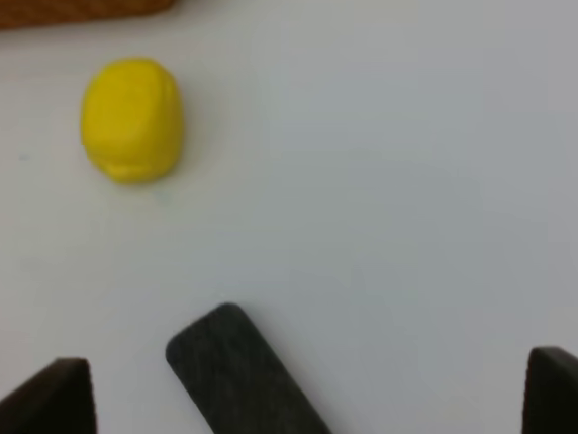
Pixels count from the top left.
The surface at (x=492, y=116) is more remote from the camera than the eraser at (x=254, y=391) by 8.6 centimetres.
The camera is separated from the lemon at (x=132, y=117) by 35.1 centimetres.
The surface at (x=292, y=5) sits 45.6 centimetres from the camera.
The estimated depth of the surface at (x=527, y=208) from the camera is 37.5 centimetres.
As for the surface at (x=553, y=16) and the surface at (x=62, y=342), the farther away is the surface at (x=553, y=16).
The estimated depth of the surface at (x=503, y=282) from the camera is 35.6 centimetres.
The camera is separated from the surface at (x=502, y=430) by 32.4 centimetres.
From the surface at (x=292, y=5) to the surface at (x=492, y=116) it is 16.7 centimetres.
